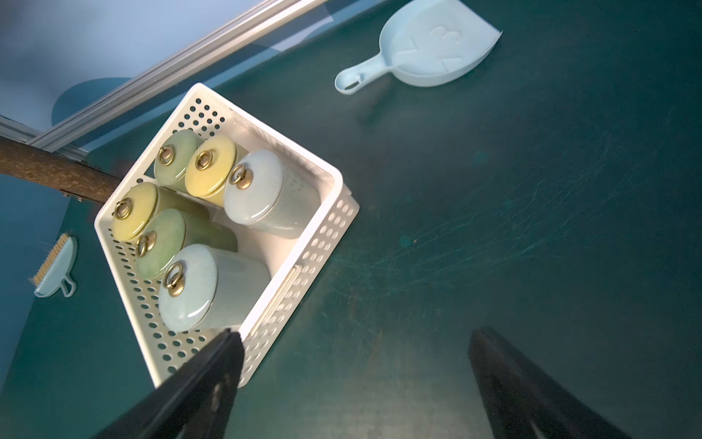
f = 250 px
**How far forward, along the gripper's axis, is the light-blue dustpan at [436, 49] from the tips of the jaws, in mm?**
321 millimeters

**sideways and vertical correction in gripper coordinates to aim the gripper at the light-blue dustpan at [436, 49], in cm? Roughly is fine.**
11 centimeters right and 12 centimeters up

